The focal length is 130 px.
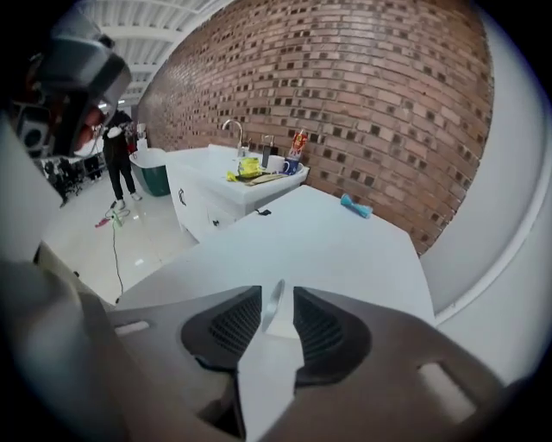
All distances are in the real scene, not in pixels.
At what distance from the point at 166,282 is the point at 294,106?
91.1 centimetres

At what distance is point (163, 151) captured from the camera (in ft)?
6.089

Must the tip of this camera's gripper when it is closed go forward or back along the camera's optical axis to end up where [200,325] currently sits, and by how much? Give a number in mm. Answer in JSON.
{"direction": "back", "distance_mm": 60}

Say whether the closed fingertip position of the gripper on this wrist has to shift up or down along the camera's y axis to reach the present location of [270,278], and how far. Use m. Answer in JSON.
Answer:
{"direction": "down", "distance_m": 0.051}

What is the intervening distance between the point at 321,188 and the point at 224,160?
2.201ft

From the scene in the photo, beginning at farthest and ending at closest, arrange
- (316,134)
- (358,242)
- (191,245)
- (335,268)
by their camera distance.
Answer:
1. (191,245)
2. (316,134)
3. (358,242)
4. (335,268)

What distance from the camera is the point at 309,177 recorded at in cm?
74.2

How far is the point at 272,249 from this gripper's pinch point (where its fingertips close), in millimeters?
181

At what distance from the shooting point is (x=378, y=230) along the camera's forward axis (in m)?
0.445

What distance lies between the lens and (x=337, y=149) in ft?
1.931

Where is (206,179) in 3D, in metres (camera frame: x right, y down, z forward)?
(-0.286, -0.169, 0.476)

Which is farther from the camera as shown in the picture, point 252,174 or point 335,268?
point 252,174

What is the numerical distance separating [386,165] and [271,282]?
0.706 meters

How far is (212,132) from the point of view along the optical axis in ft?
3.324

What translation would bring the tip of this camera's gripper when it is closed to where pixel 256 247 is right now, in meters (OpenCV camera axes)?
(-0.039, 0.003, 0.177)

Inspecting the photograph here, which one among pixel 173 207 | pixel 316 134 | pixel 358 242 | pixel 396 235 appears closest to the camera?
pixel 358 242

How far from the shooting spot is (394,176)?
48.5 cm

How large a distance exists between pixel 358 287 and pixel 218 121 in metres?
1.409

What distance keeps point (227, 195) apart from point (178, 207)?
872 millimetres

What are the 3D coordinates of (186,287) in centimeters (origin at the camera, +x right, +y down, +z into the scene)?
(-15.2, 11.1, 17.9)

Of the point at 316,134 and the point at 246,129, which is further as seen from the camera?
the point at 246,129

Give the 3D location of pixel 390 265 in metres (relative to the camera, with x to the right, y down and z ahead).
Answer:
(0.329, 0.127, 0.300)

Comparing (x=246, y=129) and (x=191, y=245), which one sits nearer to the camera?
(x=246, y=129)

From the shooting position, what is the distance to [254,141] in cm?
83.4

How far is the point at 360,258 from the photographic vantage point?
306mm

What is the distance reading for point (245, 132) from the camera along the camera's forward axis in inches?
33.04

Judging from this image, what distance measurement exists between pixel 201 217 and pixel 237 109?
2.741 ft
